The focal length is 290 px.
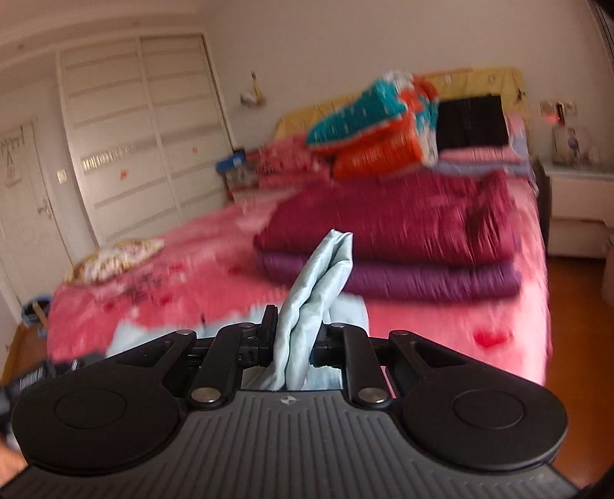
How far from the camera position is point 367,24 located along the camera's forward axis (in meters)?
1.365

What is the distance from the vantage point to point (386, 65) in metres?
1.460

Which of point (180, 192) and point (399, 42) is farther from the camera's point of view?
point (180, 192)

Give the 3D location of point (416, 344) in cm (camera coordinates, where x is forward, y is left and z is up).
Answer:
(8.1, -3.8, -3.0)

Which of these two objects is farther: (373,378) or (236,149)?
(236,149)

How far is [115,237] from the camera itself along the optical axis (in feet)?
6.335

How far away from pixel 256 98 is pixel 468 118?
1777 millimetres

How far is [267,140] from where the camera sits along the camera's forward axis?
2.399m

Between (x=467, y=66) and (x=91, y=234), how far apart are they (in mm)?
3024

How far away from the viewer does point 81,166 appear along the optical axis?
1.670 meters

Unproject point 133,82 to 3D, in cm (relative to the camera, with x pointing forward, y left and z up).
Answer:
(187.1, 148.6, 152.3)

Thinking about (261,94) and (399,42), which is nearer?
(399,42)

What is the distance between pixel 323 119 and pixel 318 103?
602 mm

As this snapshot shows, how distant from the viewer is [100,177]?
179.6 centimetres

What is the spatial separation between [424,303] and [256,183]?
2.033 m

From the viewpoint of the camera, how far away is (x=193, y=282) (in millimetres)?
747

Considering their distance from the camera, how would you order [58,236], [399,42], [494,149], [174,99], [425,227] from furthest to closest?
[174,99] > [58,236] > [399,42] > [494,149] > [425,227]

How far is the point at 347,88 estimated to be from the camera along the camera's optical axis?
1717mm

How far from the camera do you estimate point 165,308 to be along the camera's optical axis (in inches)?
25.02

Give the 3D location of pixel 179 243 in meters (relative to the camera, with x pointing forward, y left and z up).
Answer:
(1.197, 0.542, 0.035)

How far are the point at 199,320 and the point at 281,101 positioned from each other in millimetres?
2103

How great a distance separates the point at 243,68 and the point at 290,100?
67.2 centimetres

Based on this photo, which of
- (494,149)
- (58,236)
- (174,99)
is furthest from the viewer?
(174,99)
